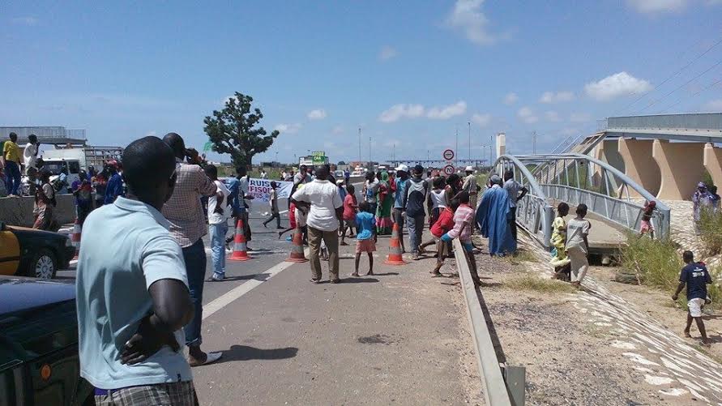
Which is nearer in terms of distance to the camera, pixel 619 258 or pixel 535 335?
pixel 535 335

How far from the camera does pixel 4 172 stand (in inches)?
650

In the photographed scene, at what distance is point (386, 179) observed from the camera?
674 inches

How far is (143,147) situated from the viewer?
6.95 ft

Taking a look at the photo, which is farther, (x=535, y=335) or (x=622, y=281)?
(x=622, y=281)

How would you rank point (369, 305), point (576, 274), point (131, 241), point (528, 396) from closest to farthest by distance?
1. point (131, 241)
2. point (528, 396)
3. point (369, 305)
4. point (576, 274)

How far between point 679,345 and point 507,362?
13.2 feet

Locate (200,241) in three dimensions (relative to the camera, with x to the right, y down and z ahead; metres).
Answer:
(-1.44, 0.35, 4.93)

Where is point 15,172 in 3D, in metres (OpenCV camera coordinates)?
(-10.36, -0.92, 16.47)

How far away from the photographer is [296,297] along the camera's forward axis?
296 inches

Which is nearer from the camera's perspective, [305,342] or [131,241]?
[131,241]

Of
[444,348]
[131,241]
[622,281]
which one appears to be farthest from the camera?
[622,281]

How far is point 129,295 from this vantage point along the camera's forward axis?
196 centimetres

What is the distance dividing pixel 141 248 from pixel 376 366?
349cm

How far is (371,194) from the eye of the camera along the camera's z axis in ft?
45.9

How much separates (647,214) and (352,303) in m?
10.5

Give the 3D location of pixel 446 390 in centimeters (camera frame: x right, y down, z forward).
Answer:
(71, 154, 451)

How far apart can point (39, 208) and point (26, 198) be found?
554 cm

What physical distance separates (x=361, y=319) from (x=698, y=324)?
578 centimetres

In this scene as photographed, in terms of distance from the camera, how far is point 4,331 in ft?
8.62

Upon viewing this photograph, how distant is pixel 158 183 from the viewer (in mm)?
2143

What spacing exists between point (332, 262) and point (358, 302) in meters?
1.06

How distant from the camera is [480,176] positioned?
5756cm
